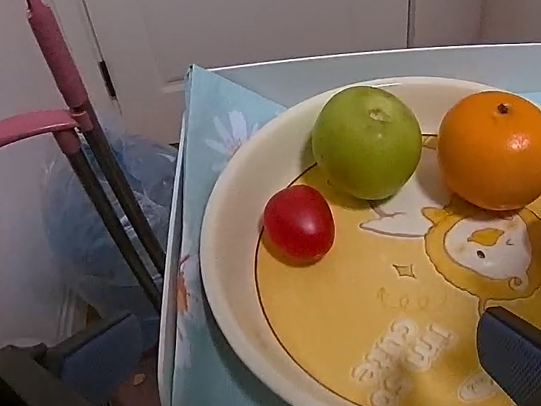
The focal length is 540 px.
- Is it wrong to say that the small red tomato at [297, 215] sits right of the orange at [497, 150] from the camera's point of view? Format: JSON
- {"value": "yes"}
- Viewed upside down, would the green fruit at [365, 137] look higher in the photo than the small red tomato at [297, 215]? Format: JSON
- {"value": "no"}
- Which way in the image should the orange at [497, 150] be dragged so it ends up nearer the green fruit at [365, 137], right or left? Format: JSON
- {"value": "left"}
- Swinging the camera right or left: which one points it more at the plate at [365, 335]? Format: JSON
- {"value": "right"}
